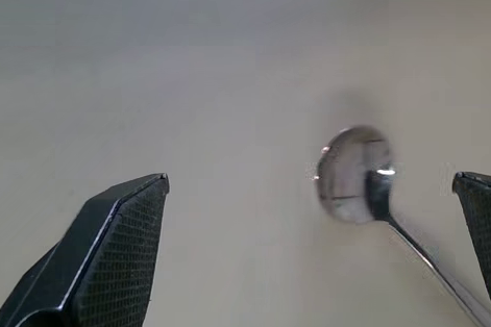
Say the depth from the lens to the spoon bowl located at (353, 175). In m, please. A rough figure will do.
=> 0.20
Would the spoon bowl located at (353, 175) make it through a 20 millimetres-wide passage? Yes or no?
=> No.
